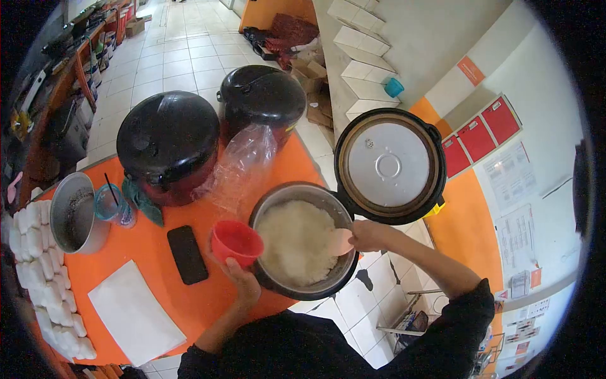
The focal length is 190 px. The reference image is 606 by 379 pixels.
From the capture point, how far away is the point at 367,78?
172.1 centimetres

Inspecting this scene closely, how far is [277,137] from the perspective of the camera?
53.4 cm

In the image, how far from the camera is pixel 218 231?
0.33 metres

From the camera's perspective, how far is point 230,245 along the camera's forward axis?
0.32 meters

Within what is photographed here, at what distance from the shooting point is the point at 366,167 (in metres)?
0.42

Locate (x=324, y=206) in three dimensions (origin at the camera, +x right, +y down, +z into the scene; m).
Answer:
(0.079, 0.044, 0.472)

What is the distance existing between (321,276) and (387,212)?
0.22 meters

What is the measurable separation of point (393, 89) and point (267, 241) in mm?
2266

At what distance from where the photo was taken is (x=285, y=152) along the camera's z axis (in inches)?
22.85

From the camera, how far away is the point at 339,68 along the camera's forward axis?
154.0cm

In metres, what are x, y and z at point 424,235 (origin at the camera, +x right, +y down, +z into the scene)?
(1.760, 0.615, 2.081)

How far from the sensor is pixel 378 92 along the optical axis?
1838 mm

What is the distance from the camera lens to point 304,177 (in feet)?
2.06

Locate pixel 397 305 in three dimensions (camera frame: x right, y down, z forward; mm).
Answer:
(1074, 1184, 1491)
